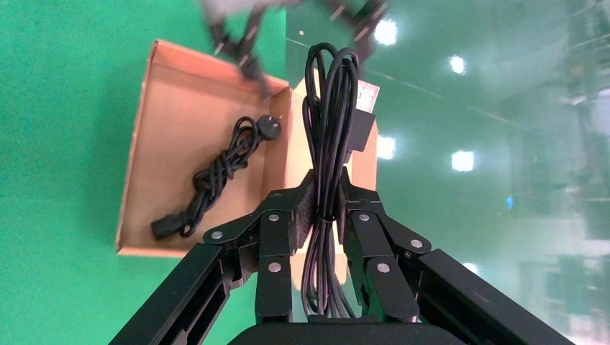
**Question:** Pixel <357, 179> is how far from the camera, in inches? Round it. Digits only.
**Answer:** 22

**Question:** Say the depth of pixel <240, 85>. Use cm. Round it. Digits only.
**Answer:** 45

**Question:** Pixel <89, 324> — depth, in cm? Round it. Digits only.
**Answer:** 33

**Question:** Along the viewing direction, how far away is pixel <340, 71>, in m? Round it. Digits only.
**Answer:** 0.14

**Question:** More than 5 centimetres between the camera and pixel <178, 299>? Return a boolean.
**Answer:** True

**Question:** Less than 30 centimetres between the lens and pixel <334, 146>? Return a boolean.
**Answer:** True

